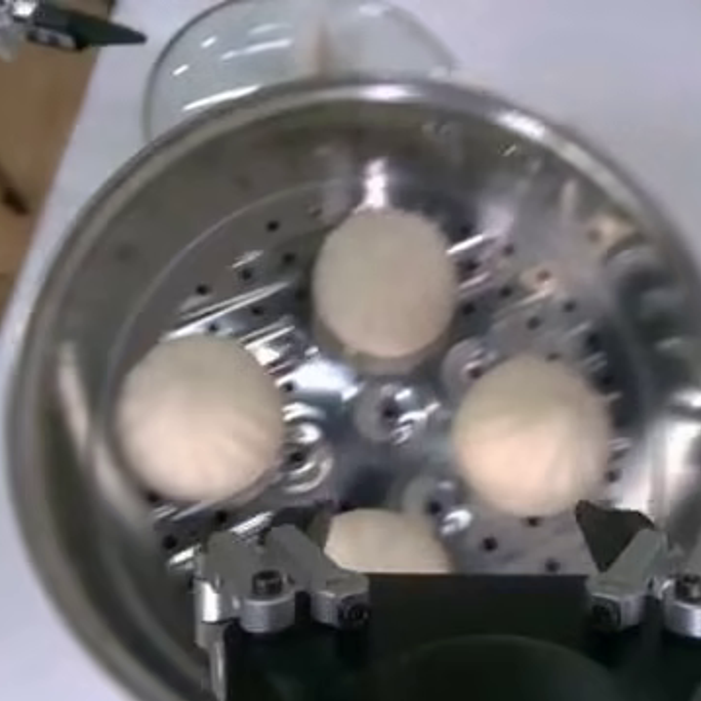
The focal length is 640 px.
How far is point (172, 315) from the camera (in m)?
0.339
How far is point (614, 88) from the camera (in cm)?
62.6
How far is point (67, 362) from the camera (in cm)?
27.8
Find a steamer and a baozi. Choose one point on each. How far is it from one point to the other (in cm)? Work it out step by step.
Steamer: pixel (71, 295), depth ≈ 27.3 cm
Baozi: pixel (532, 434), depth ≈ 28.9 cm
Gap across the image ≈ 20.9 cm
Depth gap = 28.9 - 27.3 = 1.6 cm
Straight-line distance = √(gap across the image² + depth gap²) = √(20.9² + 1.6²) = 21.0 cm
